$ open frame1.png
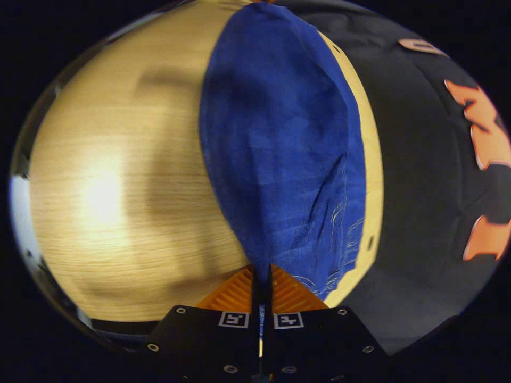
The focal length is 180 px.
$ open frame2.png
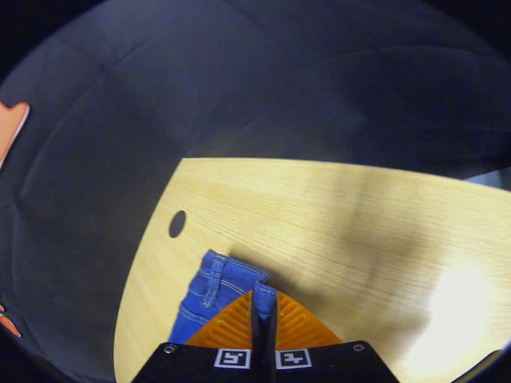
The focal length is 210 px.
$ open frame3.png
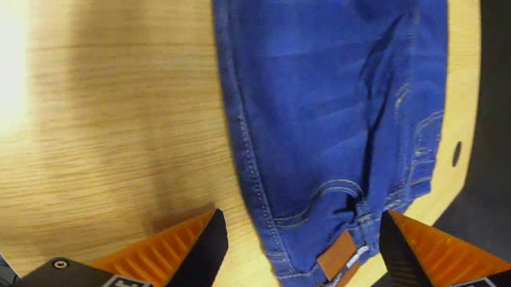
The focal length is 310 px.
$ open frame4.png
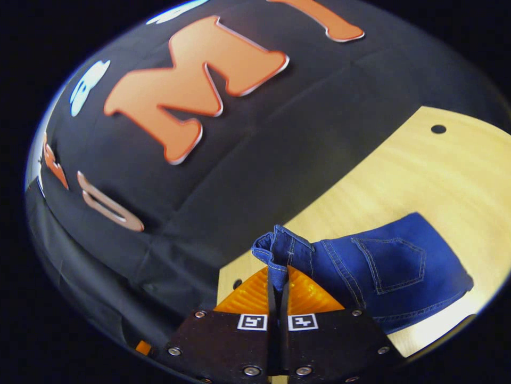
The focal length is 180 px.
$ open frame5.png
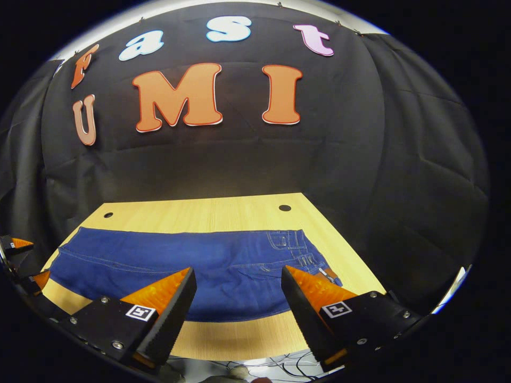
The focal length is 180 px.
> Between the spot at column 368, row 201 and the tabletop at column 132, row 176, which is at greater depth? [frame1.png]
the spot at column 368, row 201
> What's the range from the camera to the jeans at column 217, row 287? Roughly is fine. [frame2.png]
16cm
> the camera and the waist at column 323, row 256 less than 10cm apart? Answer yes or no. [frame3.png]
no
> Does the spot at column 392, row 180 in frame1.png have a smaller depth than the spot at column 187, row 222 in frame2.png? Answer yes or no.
no
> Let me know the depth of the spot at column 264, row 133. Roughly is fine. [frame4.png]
37cm
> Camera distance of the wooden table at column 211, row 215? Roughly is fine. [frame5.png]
64cm
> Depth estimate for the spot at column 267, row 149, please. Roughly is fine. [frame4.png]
39cm
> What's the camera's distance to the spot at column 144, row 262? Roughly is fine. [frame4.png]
57cm
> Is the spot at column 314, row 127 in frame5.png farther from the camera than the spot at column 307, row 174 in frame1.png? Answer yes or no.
yes
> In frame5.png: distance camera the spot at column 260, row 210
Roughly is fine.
69cm
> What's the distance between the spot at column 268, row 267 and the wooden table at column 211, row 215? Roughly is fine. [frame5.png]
34cm
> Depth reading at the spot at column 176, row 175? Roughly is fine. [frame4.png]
40cm
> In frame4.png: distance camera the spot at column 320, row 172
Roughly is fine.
45cm
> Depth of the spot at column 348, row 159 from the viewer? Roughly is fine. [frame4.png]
43cm
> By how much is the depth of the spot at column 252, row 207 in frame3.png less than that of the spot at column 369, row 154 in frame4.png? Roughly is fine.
27cm
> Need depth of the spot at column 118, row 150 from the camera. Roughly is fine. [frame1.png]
7cm
